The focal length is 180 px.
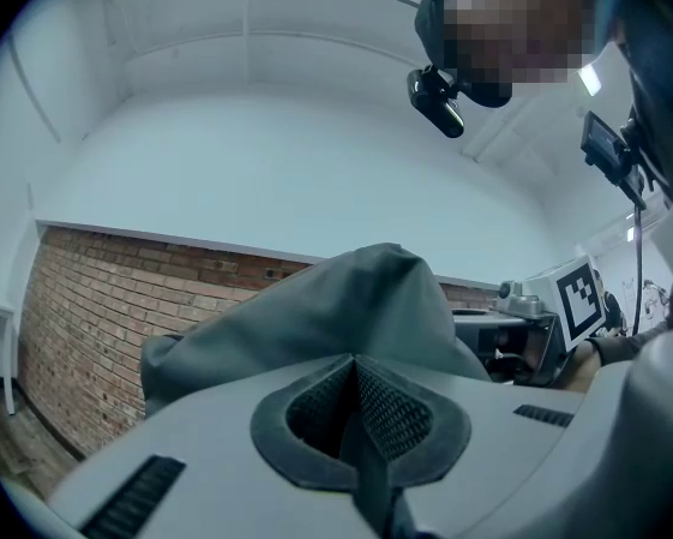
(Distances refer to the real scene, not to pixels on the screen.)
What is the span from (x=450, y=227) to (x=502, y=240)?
590mm

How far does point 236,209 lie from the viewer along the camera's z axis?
0.73 meters

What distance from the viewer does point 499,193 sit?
4.312 ft

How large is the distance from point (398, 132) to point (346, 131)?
0.48 metres

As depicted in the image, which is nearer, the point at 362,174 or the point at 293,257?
the point at 293,257

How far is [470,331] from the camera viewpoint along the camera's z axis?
117 millimetres

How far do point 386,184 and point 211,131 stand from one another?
1160 mm

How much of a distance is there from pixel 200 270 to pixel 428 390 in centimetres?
95.3

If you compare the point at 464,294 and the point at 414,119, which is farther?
the point at 414,119

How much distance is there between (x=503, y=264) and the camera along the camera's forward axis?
0.98 m

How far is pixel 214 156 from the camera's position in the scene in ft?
2.65

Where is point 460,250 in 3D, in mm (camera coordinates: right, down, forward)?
(718, -112, 917)

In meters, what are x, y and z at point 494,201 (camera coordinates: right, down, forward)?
(1.418, -0.624, 1.234)

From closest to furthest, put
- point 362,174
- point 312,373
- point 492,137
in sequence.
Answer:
point 312,373 → point 362,174 → point 492,137

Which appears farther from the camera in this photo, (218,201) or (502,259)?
(502,259)

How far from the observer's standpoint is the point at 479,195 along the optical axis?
1.19 metres

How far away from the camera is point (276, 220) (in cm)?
75.0

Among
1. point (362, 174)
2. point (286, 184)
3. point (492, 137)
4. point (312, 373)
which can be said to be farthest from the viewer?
point (492, 137)

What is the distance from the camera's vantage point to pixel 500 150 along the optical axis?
141.5 centimetres

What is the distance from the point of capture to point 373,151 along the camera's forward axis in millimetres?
1044

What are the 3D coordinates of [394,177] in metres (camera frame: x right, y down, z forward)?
(0.345, -0.567, 1.000)

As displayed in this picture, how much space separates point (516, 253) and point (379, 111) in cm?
169.7

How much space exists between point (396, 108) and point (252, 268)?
1.93 meters
